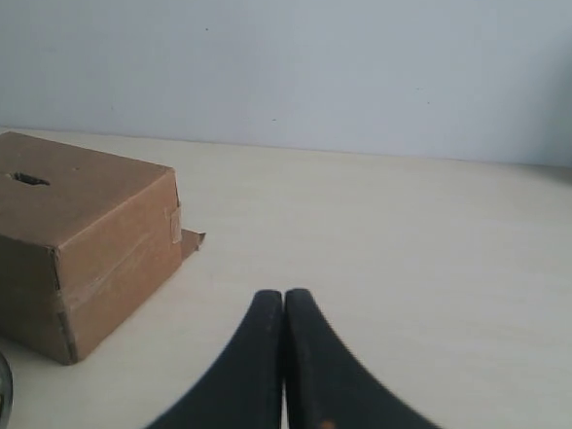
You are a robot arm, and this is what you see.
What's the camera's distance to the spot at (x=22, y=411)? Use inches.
13.0 inches

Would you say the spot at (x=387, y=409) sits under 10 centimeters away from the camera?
yes

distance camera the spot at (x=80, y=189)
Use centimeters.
37.0 centimeters

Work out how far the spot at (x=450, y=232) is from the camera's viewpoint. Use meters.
0.528 meters

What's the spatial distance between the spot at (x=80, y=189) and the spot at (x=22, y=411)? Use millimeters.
159 millimeters

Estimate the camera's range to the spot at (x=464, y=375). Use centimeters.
36.4 centimeters

